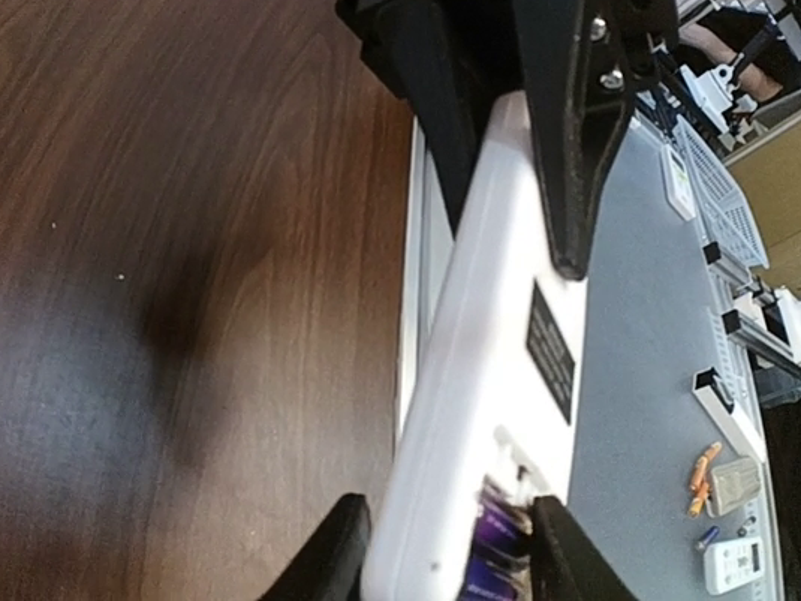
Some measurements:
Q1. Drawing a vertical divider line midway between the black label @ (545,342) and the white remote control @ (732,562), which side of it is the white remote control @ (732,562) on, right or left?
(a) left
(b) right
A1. b

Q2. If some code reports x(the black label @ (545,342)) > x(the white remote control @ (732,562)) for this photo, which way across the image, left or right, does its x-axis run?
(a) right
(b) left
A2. b

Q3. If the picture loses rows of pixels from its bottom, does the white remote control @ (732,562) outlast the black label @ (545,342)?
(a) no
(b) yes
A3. a

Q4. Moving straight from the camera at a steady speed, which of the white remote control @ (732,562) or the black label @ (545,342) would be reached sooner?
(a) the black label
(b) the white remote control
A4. a

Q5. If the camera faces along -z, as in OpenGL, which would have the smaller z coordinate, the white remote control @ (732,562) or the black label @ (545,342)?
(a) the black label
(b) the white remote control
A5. b

